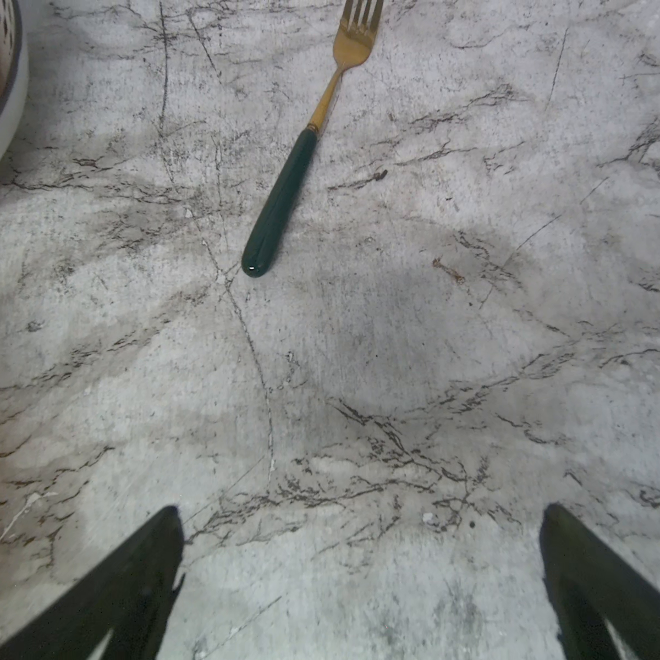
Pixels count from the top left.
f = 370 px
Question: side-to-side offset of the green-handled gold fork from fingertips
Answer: 0.9 cm left.

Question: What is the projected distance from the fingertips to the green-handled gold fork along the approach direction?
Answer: 21.7 cm.

